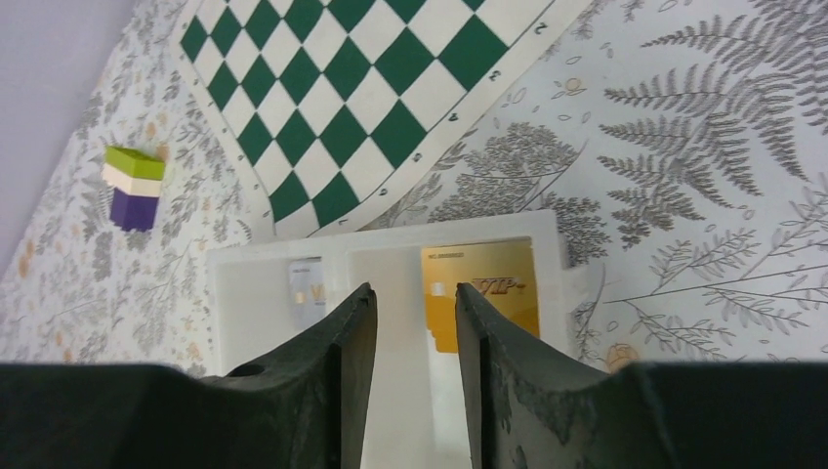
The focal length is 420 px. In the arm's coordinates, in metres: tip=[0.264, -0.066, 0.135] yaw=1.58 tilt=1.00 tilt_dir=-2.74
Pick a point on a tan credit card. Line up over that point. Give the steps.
Tan credit card: pixel (487, 264)
Where the gripper would land: (518, 271)
Offset right in the image ≈ -0.020 m
Offset up in the image ≈ 0.004 m
Image right, in the arm's axes = (cos(yaw), sin(yaw)) = (cos(1.58), sin(1.58)) = (-0.009, 1.000)
Image up, in the arm's axes = (-sin(yaw), cos(yaw)) = (-1.000, -0.009)
Move = offset right * image right + offset up * image up = -0.020 * (-0.009, 1.000) + 0.004 * (-1.000, -0.009) = (-0.004, -0.020) m
Goal = tip + move = (0.264, -0.066) + (-0.004, -0.020) = (0.260, -0.086) m
Length of the move = sqrt((-0.004)^2 + (-0.020)^2) = 0.02040 m
Lined up before the move (within 0.02 m)? 0.02040 >= 0.02, so no
